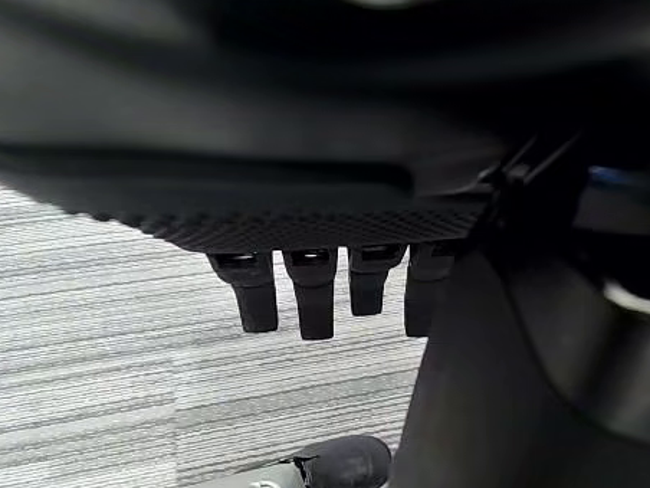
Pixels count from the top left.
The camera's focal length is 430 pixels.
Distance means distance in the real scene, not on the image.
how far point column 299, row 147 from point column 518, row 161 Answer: 3.1 cm
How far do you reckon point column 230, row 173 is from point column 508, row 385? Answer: 5.2 cm
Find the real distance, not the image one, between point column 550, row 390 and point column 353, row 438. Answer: 45.1 cm
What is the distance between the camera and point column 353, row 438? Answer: 46.5 cm
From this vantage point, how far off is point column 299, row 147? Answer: 6.1 cm
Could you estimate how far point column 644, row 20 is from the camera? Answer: 5.2 cm
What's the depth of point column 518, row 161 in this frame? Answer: 6.2 cm
